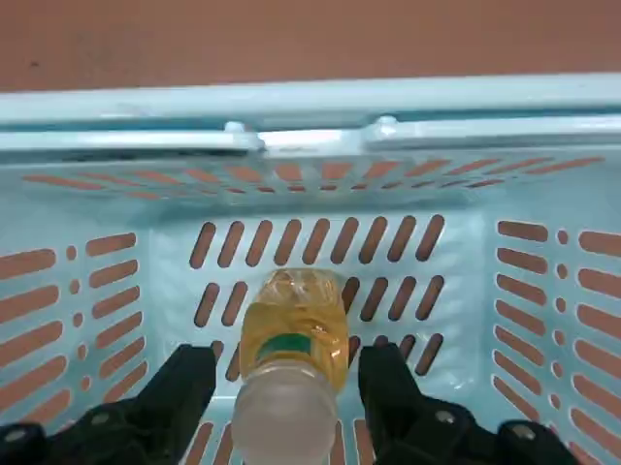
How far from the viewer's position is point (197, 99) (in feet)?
0.343

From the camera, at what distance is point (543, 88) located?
0.340 ft

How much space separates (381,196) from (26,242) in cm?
21.6

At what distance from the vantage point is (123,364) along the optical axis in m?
0.253

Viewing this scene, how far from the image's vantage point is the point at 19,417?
0.574 feet

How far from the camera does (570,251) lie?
0.657 feet

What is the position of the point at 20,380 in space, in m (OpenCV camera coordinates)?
(-0.137, 0.068, 0.175)

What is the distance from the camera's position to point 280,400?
13.5 cm

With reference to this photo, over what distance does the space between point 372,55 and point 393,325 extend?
0.206m

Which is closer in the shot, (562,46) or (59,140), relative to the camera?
(59,140)

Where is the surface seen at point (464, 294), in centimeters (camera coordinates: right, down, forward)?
(11.7, 4.5, 29.2)

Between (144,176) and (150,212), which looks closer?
(144,176)

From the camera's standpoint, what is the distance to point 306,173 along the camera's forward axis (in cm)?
16.4

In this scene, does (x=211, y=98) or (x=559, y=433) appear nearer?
(x=211, y=98)

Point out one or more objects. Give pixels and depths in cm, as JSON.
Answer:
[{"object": "light blue rectangular lattice-sided basket", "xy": [459, 263], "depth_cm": 28.9}, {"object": "slim white-capped amber plastic bottle", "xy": [300, 325], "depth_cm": 19.2}]

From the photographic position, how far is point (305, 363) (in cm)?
15.2

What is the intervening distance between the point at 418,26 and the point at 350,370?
266 mm
